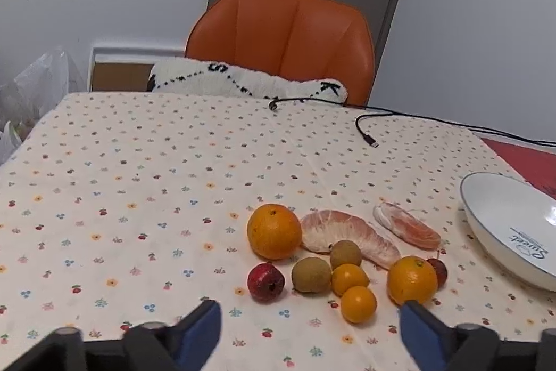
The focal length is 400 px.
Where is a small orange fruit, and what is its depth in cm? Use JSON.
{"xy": [273, 228], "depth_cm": 28.5}
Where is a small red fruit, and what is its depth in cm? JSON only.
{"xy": [264, 281], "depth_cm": 25.4}
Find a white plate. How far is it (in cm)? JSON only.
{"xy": [524, 228], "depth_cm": 43.3}
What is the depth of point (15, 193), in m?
0.28
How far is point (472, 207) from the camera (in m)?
0.41
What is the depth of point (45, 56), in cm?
118.4
